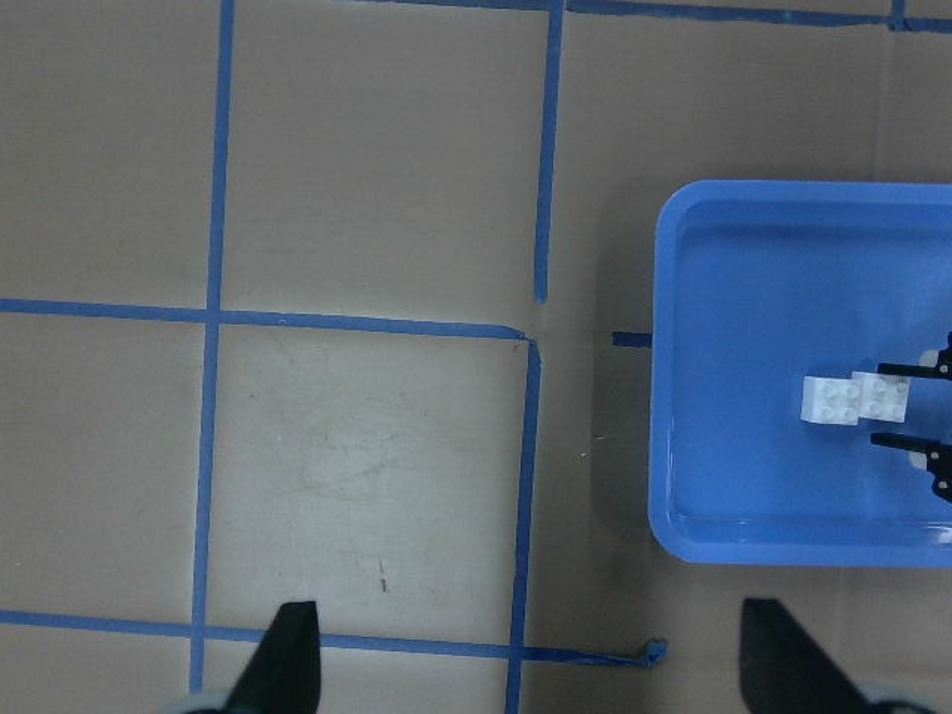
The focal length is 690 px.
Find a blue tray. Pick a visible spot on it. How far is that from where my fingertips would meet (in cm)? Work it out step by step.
Where the fingertips would meet: at (533, 607), depth ≈ 16.0 cm
Blue tray: at (789, 281), depth ≈ 50.5 cm
Forward = object depth − fingertip depth = 50.5 − 16.0 = 34.5 cm
Right of the fingertips ≈ 21.4 cm
Down from the fingertips ≈ -11.5 cm
Total distance = √(forward² + right² + down²) = √(34.5² + 21.4² + (-11.5)²) = 42.2 cm
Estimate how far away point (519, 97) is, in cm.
50.7
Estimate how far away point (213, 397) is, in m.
0.52
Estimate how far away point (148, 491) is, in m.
0.52
